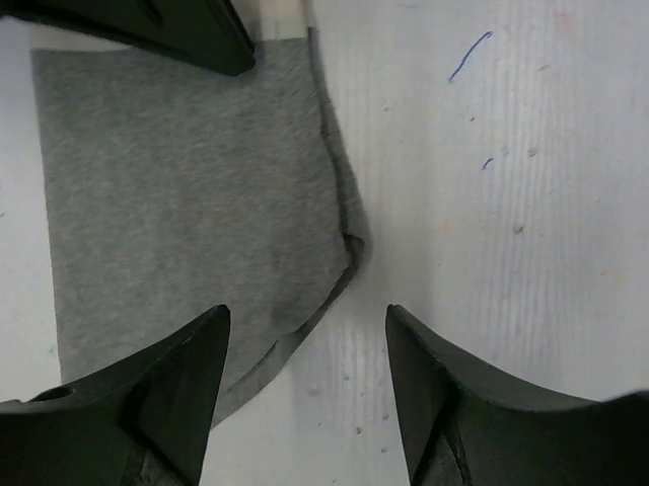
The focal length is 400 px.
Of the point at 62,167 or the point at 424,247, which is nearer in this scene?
the point at 424,247

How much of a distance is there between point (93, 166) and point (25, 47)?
0.241 ft

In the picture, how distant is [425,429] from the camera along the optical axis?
9.3 cm

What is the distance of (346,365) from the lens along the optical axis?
0.193m

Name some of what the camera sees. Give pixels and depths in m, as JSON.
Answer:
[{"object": "heather grey underwear", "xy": [184, 192], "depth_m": 0.200}, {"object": "cream strip", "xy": [284, 15], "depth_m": 0.176}]

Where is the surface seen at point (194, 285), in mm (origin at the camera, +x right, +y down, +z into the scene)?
(-72, 20, 206)

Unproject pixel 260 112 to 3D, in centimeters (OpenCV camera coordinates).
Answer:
(-3.3, -6.3, 18.5)

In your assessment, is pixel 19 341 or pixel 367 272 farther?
pixel 19 341

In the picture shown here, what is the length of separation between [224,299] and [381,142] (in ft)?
0.361

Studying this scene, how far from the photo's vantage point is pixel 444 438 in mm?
79

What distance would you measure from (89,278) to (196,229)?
0.248 feet

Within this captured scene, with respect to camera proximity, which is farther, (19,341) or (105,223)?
(19,341)

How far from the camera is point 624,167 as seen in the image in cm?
15.4

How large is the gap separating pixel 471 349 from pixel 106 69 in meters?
0.227

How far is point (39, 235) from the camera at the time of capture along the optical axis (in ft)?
0.742

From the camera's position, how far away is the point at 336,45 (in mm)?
173

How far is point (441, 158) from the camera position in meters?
0.170

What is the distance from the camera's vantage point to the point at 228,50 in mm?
156
